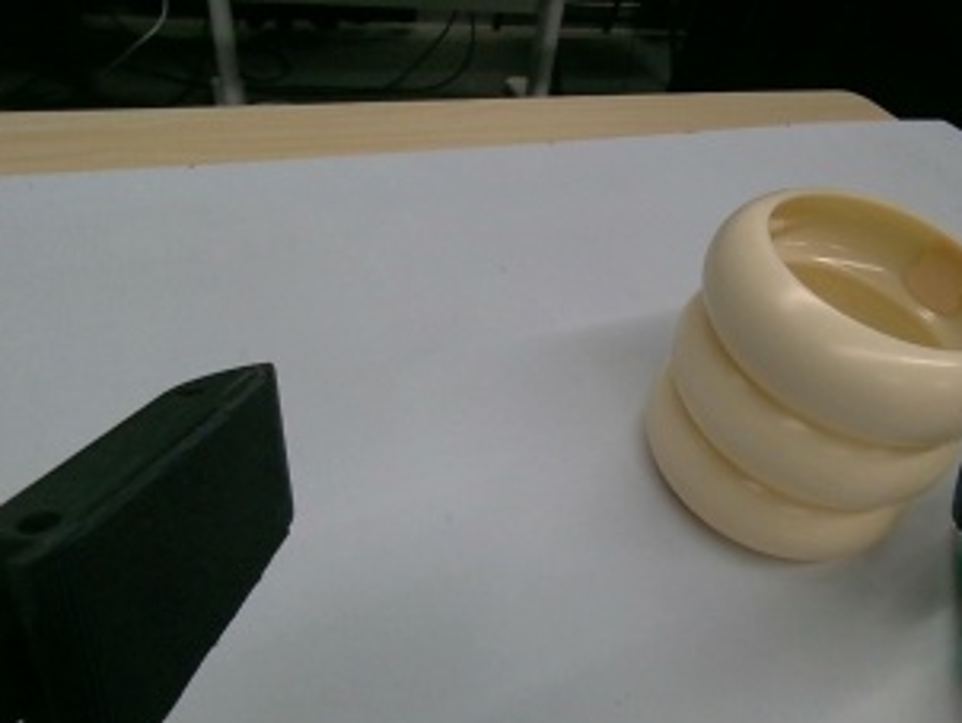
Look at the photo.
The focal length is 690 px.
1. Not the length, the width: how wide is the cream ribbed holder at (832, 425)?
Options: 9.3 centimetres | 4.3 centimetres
9.3 centimetres
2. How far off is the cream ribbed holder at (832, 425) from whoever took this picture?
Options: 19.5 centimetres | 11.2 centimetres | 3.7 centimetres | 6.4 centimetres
19.5 centimetres
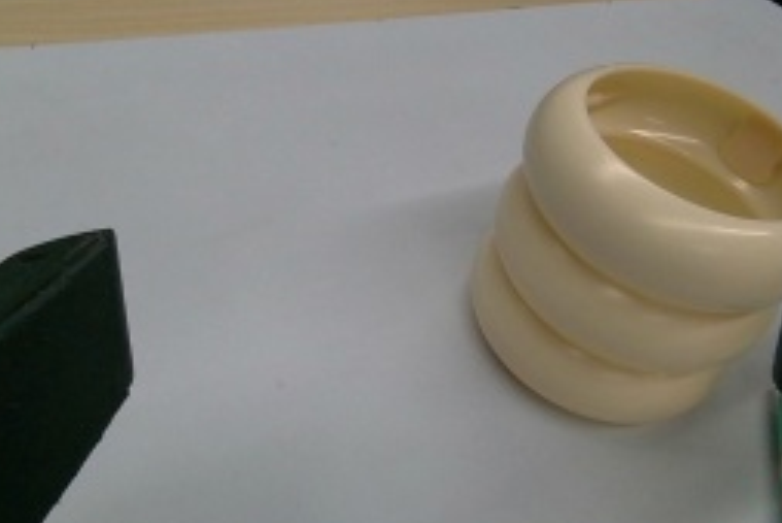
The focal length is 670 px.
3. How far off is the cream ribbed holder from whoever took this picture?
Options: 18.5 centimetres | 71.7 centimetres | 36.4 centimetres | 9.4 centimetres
18.5 centimetres
